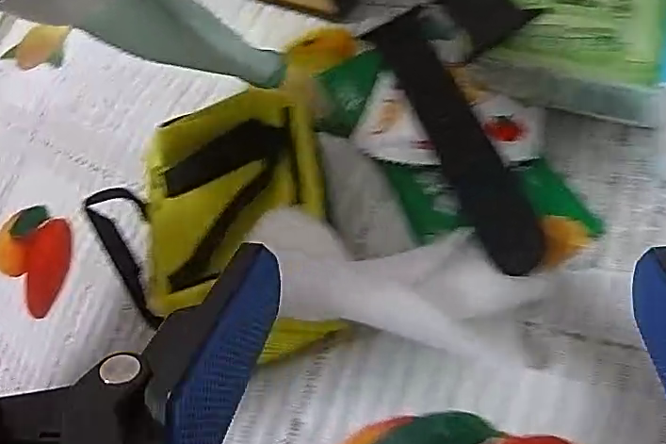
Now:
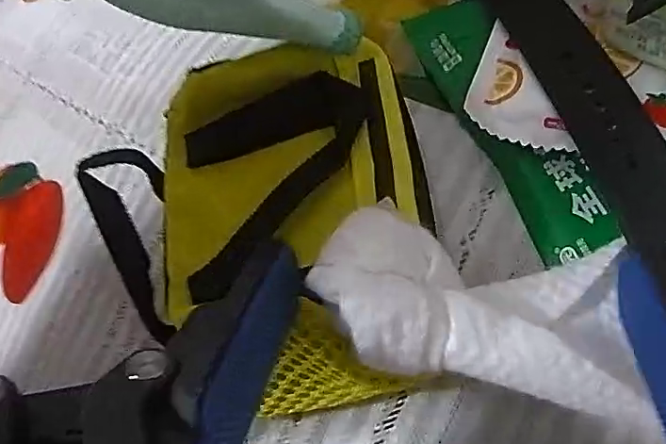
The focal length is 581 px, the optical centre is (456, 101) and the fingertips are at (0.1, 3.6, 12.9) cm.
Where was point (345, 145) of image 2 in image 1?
[272, 171]
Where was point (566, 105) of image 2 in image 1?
[429, 130]
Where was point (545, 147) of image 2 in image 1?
[416, 163]
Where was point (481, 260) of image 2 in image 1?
[373, 247]
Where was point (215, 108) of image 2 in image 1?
[181, 152]
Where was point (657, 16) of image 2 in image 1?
[488, 58]
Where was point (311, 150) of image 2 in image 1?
[249, 176]
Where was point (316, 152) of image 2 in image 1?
[253, 177]
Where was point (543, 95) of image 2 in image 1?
[416, 124]
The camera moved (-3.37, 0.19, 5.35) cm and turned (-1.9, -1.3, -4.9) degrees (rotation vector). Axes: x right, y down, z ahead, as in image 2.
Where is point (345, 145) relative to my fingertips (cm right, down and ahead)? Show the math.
In image 1: (272, 171)
Lens distortion: too large to triangulate
Estimated depth ≈ 14.7 cm
Right of the camera = (x − centre x) × depth / focal length = (345 − 456) × 14.7 / 581 = -2.8 cm
Down from the camera = (y − centre y) × depth / focal length = (145 − 101) × 14.7 / 581 = 1.1 cm
From the fingertips = (right, down, depth) − fingertips = (-2.8, 1.1, 14.7) − (0.1, 3.6, 12.9) = (-2.9, -2.5, 1.8) cm
Is that point where the fingertips would close? no
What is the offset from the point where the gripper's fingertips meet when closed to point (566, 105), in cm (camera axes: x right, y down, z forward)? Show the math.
In image 1: (429, 130)
Lens distortion: small
Corrected for the turn = (429, 130) rotated by (1.9, 1.3, 4.9) degrees = (441, 109)
Shift in x = 441 − 566 = -125 px
Pixels from centre = 441 − 456 = -15 px
Depth = (focal length × move right − pixels from centre × move ahead) / shift = (581 × (-3.37) − (-15) × 5.35) / (-125) = (-1957.97 − (-80.25)) / (-125) = -1877.72 / (-125) = 15.0 cm
Right of the camera = (x − centre x) × depth / focal length = (566 − 456) × 15.0 / 581 = 2.8 cm
Down from the camera = (y − centre y) × depth / focal length = (105 − 101) × 15.0 / 581 = 0.1 cm
From the fingertips = (right, down, depth) − fingertips = (2.8, 0.1, 15.0) − (0.1, 3.6, 12.9) = (2.7, -3.5, 2.1) cm
Is that point where the fingertips would close? no
